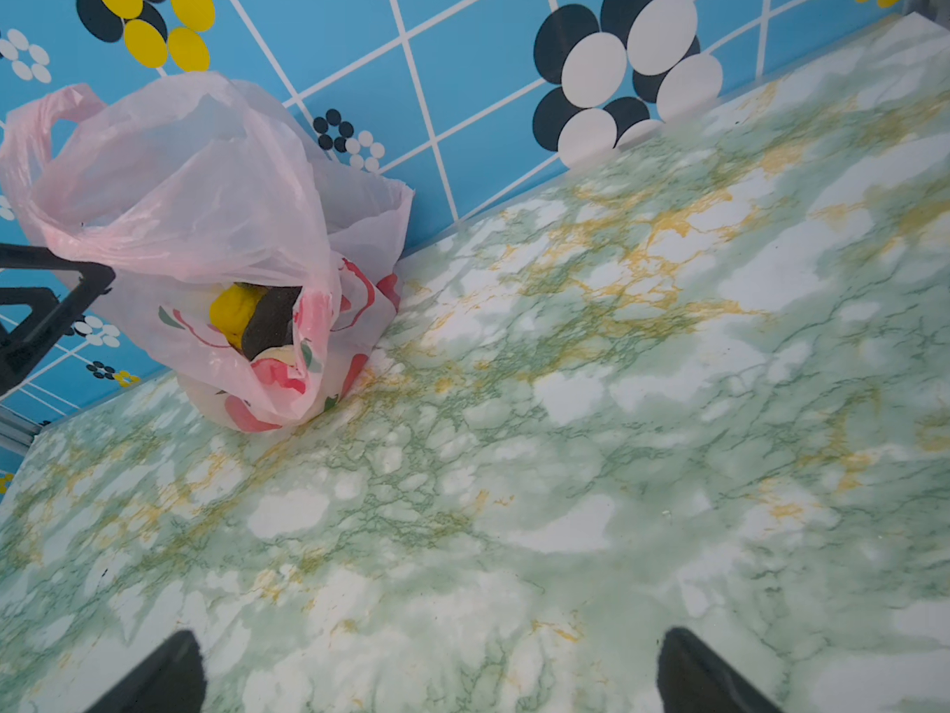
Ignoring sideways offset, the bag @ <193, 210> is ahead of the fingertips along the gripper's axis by 0.219 meters.
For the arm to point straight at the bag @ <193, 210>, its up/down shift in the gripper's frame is 0.054 meters up.
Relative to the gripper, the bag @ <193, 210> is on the left.
